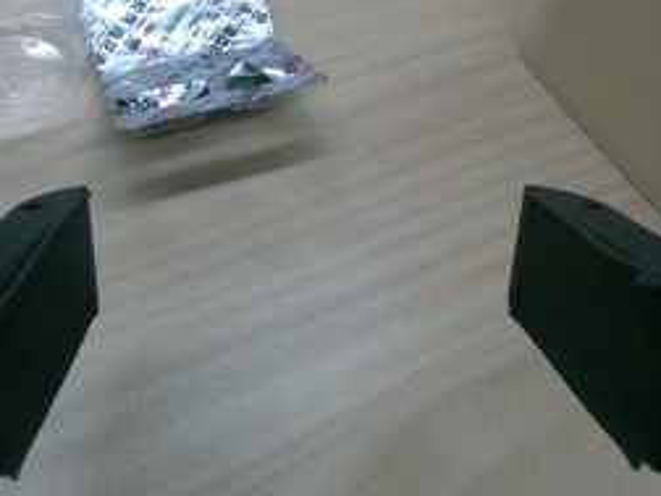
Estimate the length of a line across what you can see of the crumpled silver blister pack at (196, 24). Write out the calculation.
Actual span ≈ 5.5 cm
Endpoints: (92, 50), (266, 7)
Span in pixels = √((266 − 92)² + (50 − 7)²) = 179 px
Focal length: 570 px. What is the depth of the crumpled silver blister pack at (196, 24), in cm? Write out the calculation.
Distance from the camera = focal length × actual span ÷ span in pixels = 570 × 5.5 ÷ 179 = 17.5 cm
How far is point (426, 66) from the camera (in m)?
0.190
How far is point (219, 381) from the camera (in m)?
0.127
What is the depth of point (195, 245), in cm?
14.6
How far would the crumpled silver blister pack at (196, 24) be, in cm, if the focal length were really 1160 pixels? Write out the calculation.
Distance from the camera = focal length × actual span ÷ span in pixels = 1160 × 5.5 ÷ 179 = 35.6 cm
